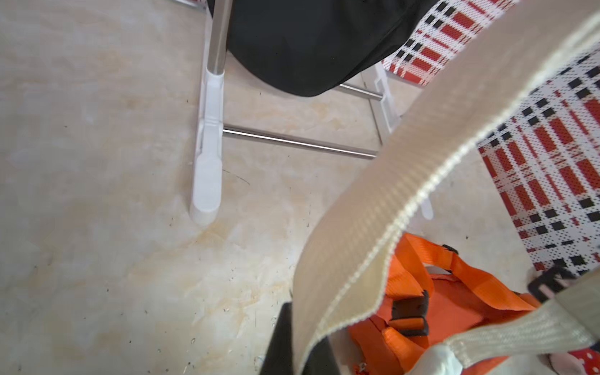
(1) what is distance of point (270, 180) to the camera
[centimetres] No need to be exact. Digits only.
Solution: 38
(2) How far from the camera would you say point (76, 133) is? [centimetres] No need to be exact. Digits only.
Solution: 29
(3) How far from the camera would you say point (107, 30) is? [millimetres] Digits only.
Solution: 356
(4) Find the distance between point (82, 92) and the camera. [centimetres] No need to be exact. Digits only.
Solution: 31
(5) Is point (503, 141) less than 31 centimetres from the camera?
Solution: No.
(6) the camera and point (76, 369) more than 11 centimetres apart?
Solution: Yes.
